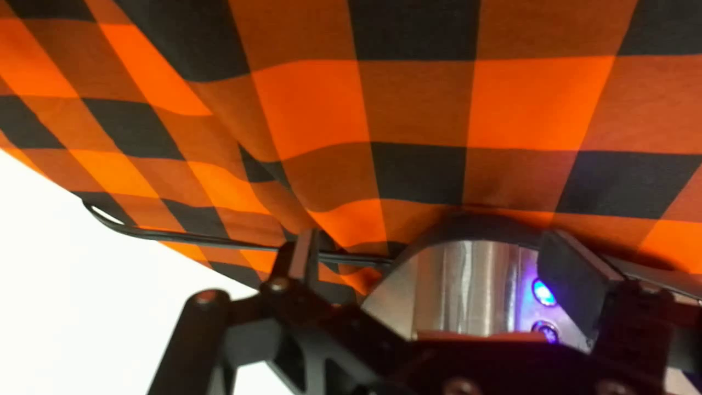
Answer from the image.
1. What distance is there between pixel column 15, row 328 and the toaster @ column 466, row 291?
A. 89.9 cm
B. 42.9 cm
B. 42.9 cm
2. please estimate depth for pixel column 424, row 189
A. 9.9 cm
B. 18.6 cm
C. 5.2 cm
B. 18.6 cm
3. How far from the camera would you say the toaster @ column 466, row 291 is?
A. 36.9 cm
B. 18.9 cm
B. 18.9 cm
4. How far away from the viewer does pixel column 643, row 378 sit?
A. 5.2 cm
B. 11.0 cm
C. 7.6 cm
D. 16.0 cm
C. 7.6 cm
5. So how far away from us is pixel column 586, row 188 in this picture?
A. 28.1 cm
B. 49.6 cm
C. 87.7 cm
D. 15.9 cm
D. 15.9 cm
6. Does the camera see pixel column 620, row 350 from a shorter distance than pixel column 501, row 118?
A. Yes
B. No
A. Yes
